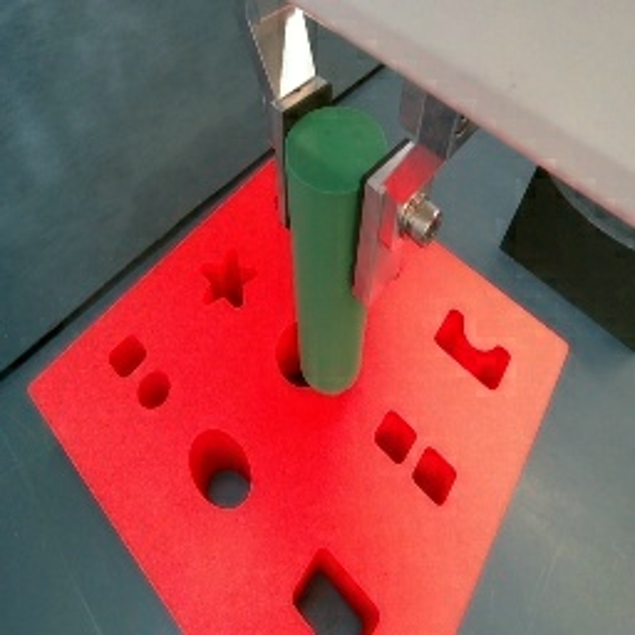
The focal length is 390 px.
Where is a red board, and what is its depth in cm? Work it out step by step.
Pixel: (398, 487)
Edges: (85, 332), (496, 525)
Apparent size = √((496 − 85)² + (525 − 332)²) = 454 px
True size ≈ 24.2 cm
Distance from the camera = focal length × true size ÷ apparent size = 390 × 24.2 ÷ 454 = 20.8 cm
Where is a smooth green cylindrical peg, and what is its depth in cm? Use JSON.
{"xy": [328, 155], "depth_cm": 12.4}
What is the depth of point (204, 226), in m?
0.27
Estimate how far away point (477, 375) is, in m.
0.25
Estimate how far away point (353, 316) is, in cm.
15.8
